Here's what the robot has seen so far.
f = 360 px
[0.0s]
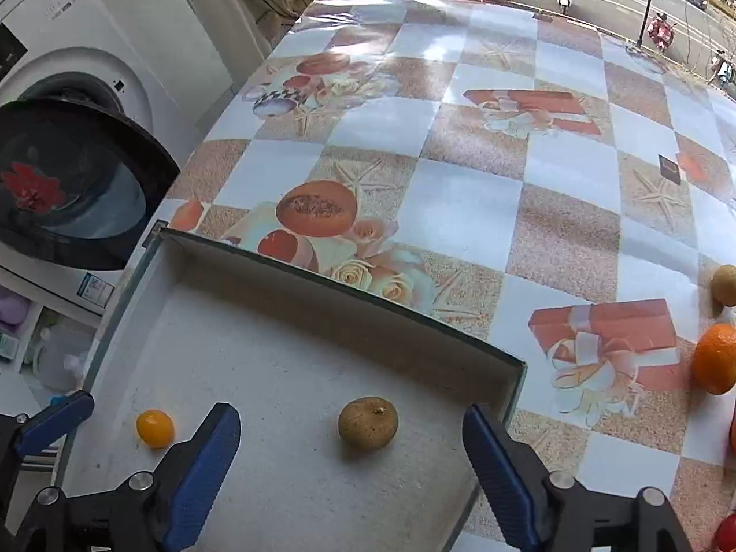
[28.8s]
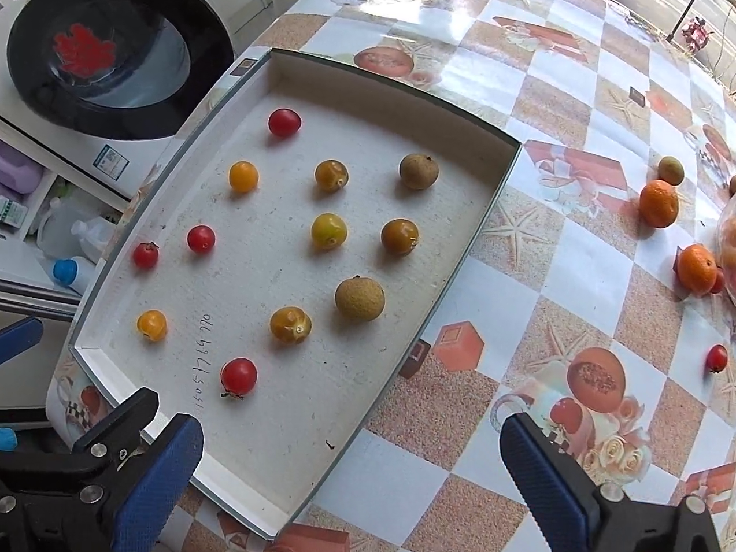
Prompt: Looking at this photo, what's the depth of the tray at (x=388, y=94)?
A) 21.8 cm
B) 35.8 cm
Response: A

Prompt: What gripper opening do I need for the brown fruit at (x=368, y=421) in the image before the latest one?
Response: 2.6 cm

